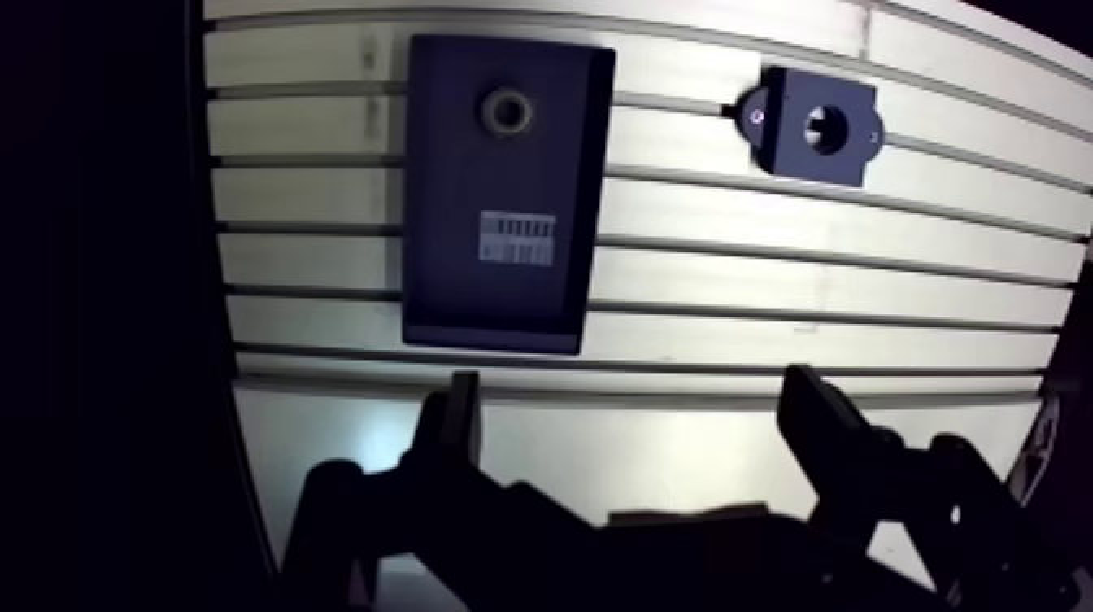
If someone subtracted the length of the bearing from the length of the dark rectangular tray @ 495,301 and got a negative number, did they make an error? yes
To guard the dark housing against a sideways collision with the bearing, on which side of the dark housing should a bumper go, right or left? left
If the robot shifts sideways to the camera's left, does it go away from or toward the dark housing? away from
If the arm's fingers were set just wide enough for the bearing, would they be too wide for the dark rectangular tray @ 495,301? no
